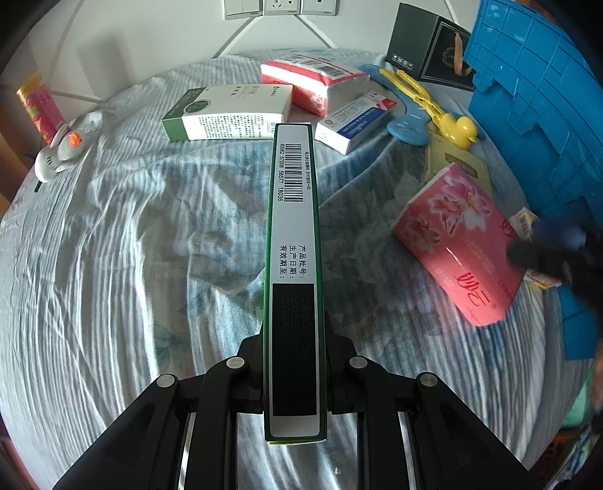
Between the green box at <293, 264> and the surface at <177, 301>, the one more in the foreground is the green box at <293, 264>.
The camera is separated from the surface at <190, 360> by 0.137 metres.
The surface at <422, 82> sits deeper in the scene than the surface at <466, 273>, by 0.211 metres.
Of the bed at <112, 264> and the surface at <399, 98>, the one sitting further away is the surface at <399, 98>.
The camera sees the surface at <381, 343> at a depth of 0.150 metres.
